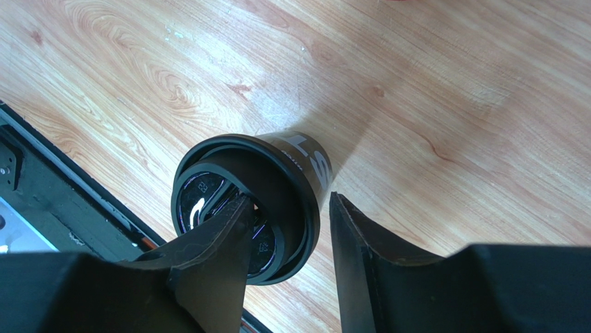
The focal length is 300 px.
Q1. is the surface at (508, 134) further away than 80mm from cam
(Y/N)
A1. Y.

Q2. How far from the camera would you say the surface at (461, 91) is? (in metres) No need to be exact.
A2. 0.19m.

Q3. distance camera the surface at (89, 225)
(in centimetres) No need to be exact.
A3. 39cm.

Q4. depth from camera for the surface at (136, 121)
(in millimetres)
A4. 307mm.

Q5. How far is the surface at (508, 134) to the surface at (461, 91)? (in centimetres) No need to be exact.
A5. 4cm.

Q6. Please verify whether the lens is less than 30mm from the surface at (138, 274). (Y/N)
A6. N.

